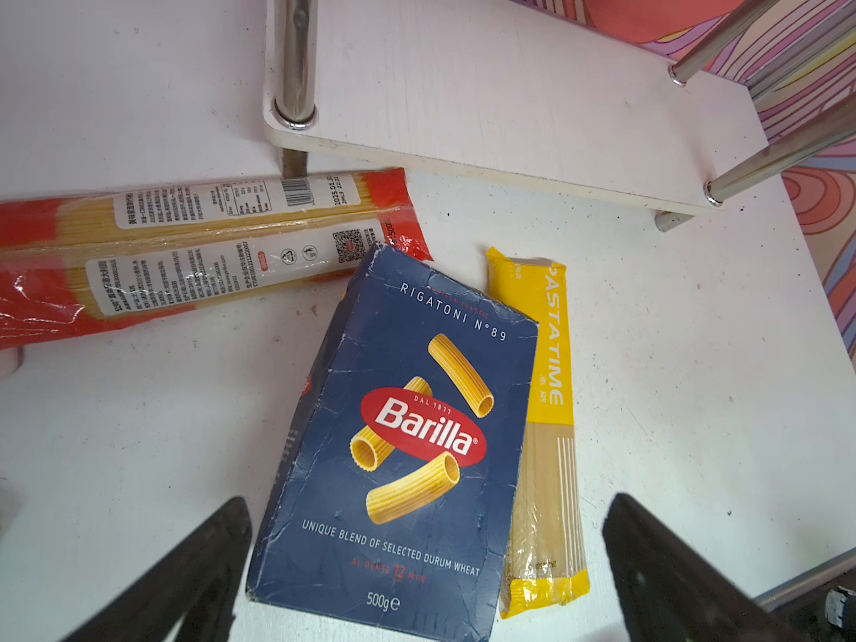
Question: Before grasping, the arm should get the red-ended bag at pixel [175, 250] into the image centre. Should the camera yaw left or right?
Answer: left

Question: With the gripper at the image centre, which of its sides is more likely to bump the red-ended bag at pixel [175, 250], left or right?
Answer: left

